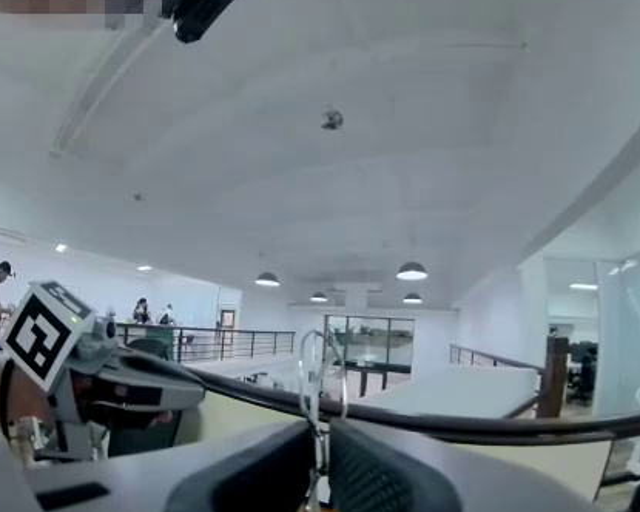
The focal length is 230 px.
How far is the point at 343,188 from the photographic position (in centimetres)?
385.8

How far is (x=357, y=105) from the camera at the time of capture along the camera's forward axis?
8.075ft

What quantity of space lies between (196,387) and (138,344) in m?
0.91

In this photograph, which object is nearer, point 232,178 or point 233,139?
point 233,139

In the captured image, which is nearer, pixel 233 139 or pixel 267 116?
pixel 267 116

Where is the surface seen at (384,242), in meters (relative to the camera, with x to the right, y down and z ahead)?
(1.486, -0.324, 5.302)

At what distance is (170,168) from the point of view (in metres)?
3.45

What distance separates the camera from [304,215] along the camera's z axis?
4642 millimetres

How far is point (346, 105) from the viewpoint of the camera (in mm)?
2477

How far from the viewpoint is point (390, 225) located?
15.341 ft

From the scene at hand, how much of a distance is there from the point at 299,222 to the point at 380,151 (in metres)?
2.34

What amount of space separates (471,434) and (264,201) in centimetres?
439.1

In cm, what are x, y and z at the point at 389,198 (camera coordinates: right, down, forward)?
(117.4, -101.1, 393.2)

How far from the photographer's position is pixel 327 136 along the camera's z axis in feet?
9.56

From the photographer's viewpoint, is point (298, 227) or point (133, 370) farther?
point (298, 227)

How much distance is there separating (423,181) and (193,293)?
261.81 inches

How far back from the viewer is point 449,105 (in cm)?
224.5
